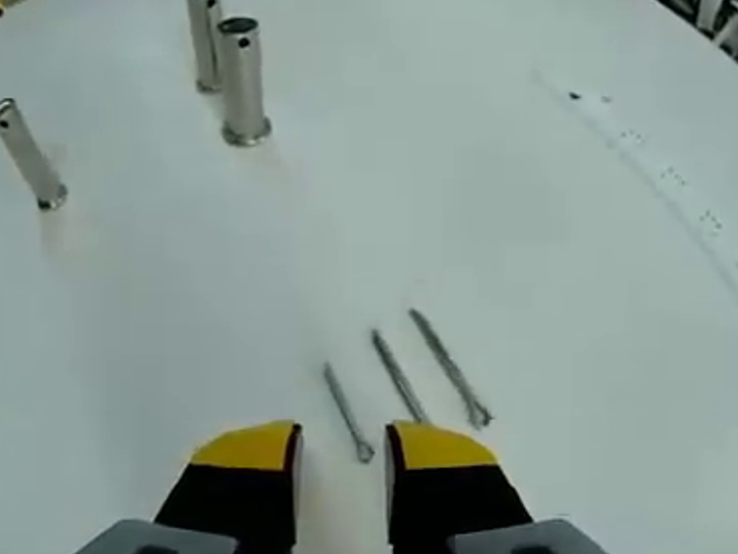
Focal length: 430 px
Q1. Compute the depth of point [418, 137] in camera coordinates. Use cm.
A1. approximately 22.4 cm

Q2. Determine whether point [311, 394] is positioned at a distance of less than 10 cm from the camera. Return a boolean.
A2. false

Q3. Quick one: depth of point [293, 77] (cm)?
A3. approximately 24.1 cm

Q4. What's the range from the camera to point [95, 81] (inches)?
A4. approximately 8.9 in

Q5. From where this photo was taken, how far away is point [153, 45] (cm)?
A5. approximately 25.2 cm

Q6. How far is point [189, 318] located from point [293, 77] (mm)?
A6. approximately 166 mm

